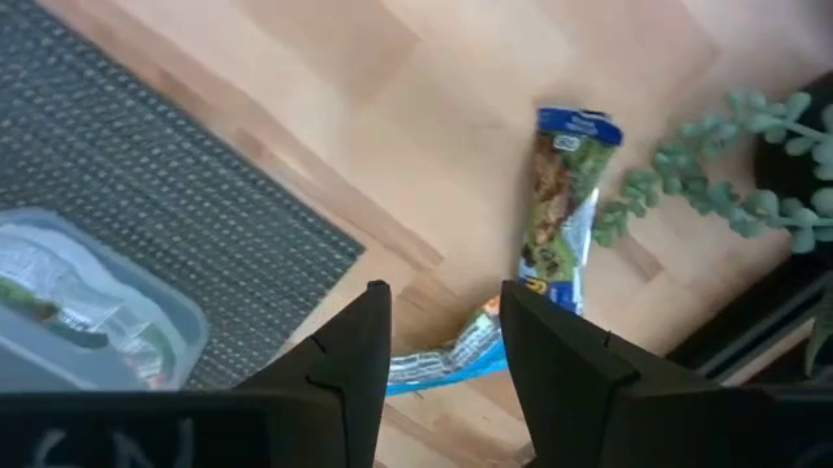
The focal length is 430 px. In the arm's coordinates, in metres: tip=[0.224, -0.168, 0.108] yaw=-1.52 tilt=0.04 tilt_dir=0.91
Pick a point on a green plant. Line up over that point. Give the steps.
Green plant: at (756, 212)
Where the gripper would land: (443, 193)
Gap right in the picture ≈ 0.128 m
Gap up in the picture ≈ 0.003 m
Picture right, in the arm's axes = (cos(yaw), sin(yaw)) = (cos(-1.52), sin(-1.52)) = (0.051, -0.999)
Picture up, in the arm's axes = (-sin(yaw), cos(yaw)) = (0.999, 0.051)
Move = gap right · picture right + gap up · picture up = 0.128 · (0.051, -0.999) + 0.003 · (0.999, 0.051) = (0.010, -0.128) m
Target = tip + move = (0.224, -0.168) + (0.010, -0.128) = (0.234, -0.296) m
Length of the move = √(0.010² + (-0.128)²) = 0.128 m
Lined up to begin with (within 0.02 m)? 0.128 ≥ 0.02, so no
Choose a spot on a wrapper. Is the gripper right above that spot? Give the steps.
Wrapper: at (579, 135)
Where the gripper would land: (443, 193)
Gap right in the picture ≈ 0.060 m
Gap up in the picture ≈ 0.032 m
Picture right, in the arm's axes = (cos(yaw), sin(yaw)) = (cos(-1.52), sin(-1.52)) = (0.051, -0.999)
Picture up, in the arm's axes = (-sin(yaw), cos(yaw)) = (0.999, 0.051)
Move = gap right · picture right + gap up · picture up = 0.060 · (0.051, -0.999) + 0.032 · (0.999, 0.051) = (0.035, -0.058) m
Target = tip + move = (0.224, -0.168) + (0.035, -0.058) = (0.259, -0.226) m
Length of the move = √(0.035² + (-0.058)²) = 0.068 m
Lined up (within 0.02 m)? 0.068 ≥ 0.02, so no
